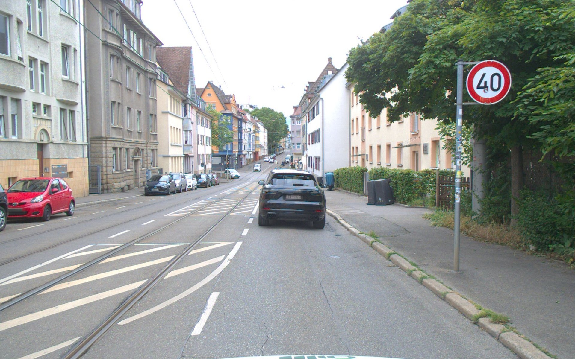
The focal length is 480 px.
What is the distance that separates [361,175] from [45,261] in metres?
21.9

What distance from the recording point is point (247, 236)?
1148 centimetres

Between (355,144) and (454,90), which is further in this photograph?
(355,144)

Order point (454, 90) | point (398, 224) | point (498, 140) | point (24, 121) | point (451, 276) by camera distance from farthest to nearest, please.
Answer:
point (24, 121) > point (398, 224) > point (454, 90) > point (498, 140) > point (451, 276)

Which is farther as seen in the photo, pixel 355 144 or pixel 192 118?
pixel 192 118

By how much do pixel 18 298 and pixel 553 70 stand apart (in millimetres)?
7460

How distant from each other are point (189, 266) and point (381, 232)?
5.45 metres

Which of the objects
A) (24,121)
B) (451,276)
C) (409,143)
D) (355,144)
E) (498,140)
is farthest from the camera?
(355,144)

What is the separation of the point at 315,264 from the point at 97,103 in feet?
97.5

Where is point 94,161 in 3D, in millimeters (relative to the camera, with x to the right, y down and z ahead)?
(-13860, -1001, 33865)

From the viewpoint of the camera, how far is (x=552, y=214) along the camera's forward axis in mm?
7962

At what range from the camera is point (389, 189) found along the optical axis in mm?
20306

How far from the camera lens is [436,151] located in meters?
24.1

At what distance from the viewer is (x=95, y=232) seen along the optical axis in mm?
12696

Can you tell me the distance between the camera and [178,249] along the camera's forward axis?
9792mm

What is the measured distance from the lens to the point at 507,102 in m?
7.84

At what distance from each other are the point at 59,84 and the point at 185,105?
3968cm

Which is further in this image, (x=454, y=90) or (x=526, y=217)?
(x=454, y=90)

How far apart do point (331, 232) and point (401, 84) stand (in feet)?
13.4

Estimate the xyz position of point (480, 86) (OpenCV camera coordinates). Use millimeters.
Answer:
(2690, -1223, 6894)

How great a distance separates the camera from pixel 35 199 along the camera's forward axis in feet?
52.9

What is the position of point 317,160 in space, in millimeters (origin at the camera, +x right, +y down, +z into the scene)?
(2830, -1721, 54331)

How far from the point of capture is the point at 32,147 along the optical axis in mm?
22909
